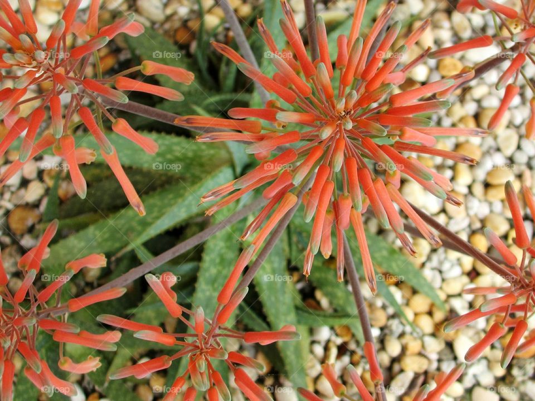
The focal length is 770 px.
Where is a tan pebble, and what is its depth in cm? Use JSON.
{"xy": [22, 219], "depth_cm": 68.8}
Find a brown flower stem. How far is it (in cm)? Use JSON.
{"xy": [174, 250], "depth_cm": 49.3}
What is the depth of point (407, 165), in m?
0.433
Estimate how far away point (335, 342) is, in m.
0.667
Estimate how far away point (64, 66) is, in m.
0.446
